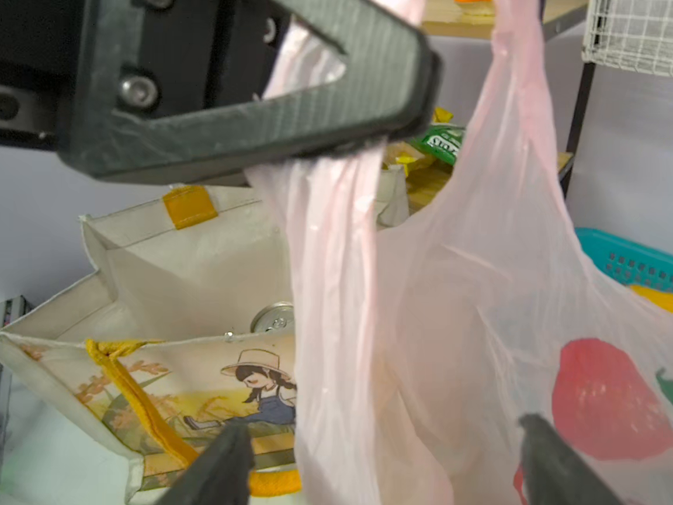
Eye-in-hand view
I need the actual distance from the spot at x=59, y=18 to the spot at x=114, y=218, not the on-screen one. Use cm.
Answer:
Approximately 30.2 cm.
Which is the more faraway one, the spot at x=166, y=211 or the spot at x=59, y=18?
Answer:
The spot at x=166, y=211.
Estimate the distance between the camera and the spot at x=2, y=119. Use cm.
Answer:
Approximately 9.9 cm.
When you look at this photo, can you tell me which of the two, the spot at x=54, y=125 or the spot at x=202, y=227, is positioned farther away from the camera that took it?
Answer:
The spot at x=202, y=227.
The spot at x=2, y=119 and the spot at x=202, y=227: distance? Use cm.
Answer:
Approximately 31.0 cm.
